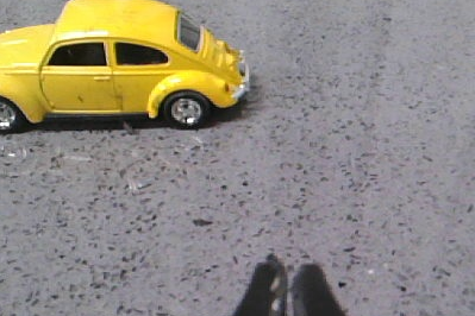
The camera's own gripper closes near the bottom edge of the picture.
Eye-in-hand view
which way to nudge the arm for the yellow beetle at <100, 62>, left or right left
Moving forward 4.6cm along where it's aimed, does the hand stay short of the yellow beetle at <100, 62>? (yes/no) yes
